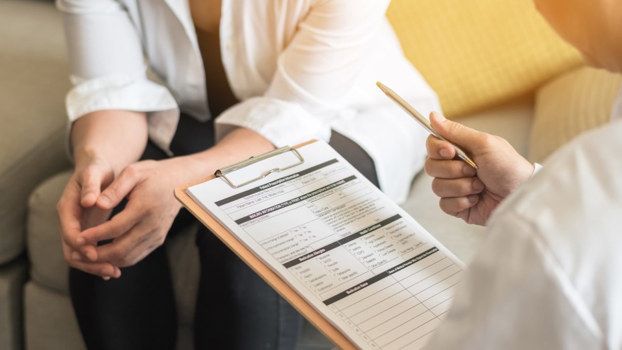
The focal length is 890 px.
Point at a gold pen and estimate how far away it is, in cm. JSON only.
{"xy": [422, 121], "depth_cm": 99.6}
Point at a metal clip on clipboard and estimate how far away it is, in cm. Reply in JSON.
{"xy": [255, 160], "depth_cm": 105.4}
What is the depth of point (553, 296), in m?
0.683
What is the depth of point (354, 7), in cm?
121.0
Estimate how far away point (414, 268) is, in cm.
96.4
